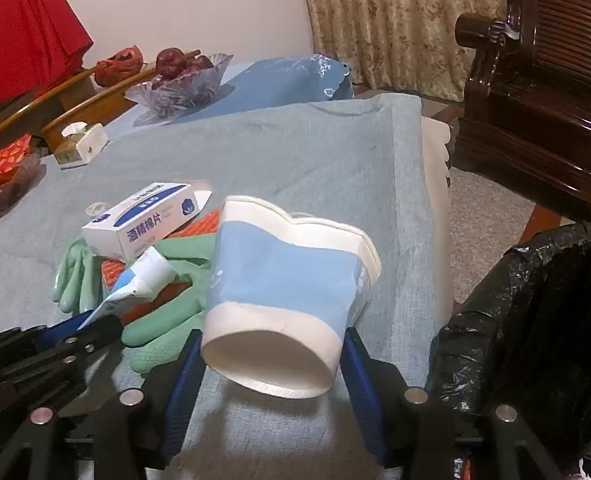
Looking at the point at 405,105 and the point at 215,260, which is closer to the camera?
the point at 215,260

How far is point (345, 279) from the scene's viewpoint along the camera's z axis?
0.404ft

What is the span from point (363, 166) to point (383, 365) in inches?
9.54

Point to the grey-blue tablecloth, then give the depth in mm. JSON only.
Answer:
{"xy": [272, 158], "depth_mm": 356}

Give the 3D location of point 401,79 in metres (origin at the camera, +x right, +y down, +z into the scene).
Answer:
(0.753, -1.113, 1.941)

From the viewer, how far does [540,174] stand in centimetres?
87.0

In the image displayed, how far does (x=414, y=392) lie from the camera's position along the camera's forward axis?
0.242ft

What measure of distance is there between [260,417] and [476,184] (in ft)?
3.987

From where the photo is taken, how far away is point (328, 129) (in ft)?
1.230

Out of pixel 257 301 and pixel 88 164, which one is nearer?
pixel 257 301

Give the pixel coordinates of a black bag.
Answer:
[585,340]

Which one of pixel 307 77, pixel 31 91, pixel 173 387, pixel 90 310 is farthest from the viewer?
pixel 31 91

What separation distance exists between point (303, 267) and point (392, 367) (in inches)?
2.02

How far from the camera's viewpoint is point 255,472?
12.7 centimetres

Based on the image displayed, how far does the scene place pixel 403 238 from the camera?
20.2cm

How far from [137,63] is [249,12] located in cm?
105.0

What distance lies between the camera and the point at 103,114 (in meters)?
1.121

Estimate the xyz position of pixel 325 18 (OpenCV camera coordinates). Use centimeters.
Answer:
(26.0, -169.8, 202.3)

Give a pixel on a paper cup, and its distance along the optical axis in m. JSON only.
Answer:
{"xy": [288, 294], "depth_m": 0.109}

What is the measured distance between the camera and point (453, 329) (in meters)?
0.144
